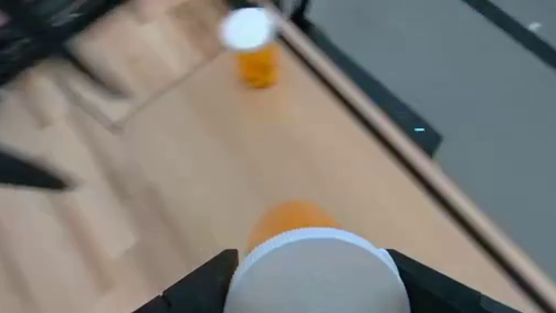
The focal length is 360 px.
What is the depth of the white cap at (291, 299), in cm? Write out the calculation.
Real size ≈ 4.3 cm
Opposite edges: (226, 299), (408, 299)
Size in pixels = 408 − 226 = 182 px
Distance = focal length × real size ÷ size in pixels = 360 × 4.3 ÷ 182 = 8.5 cm
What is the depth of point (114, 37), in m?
0.481
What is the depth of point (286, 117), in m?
0.359
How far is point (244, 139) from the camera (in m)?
0.358
